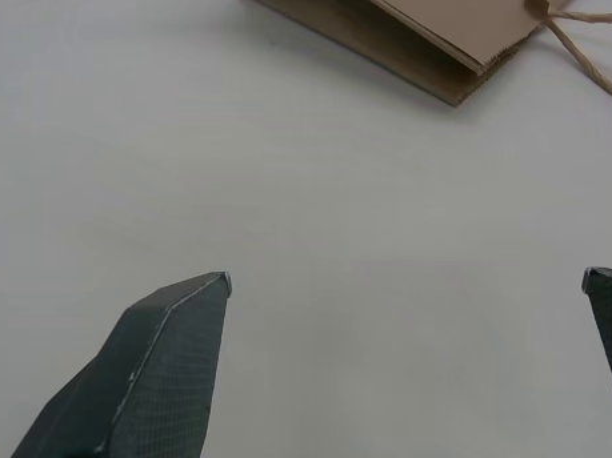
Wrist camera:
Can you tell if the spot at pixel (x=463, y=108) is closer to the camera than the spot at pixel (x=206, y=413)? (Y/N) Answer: N
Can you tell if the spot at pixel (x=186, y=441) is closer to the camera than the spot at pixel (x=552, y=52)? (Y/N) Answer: Y
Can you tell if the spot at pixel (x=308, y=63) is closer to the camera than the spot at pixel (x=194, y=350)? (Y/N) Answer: N
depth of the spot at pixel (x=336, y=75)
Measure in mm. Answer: 234 mm
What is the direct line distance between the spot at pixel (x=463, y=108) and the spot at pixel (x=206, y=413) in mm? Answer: 174 mm
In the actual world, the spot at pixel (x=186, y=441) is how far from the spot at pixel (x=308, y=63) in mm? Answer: 197 mm
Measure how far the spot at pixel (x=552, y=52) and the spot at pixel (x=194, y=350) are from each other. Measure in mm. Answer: 218 mm
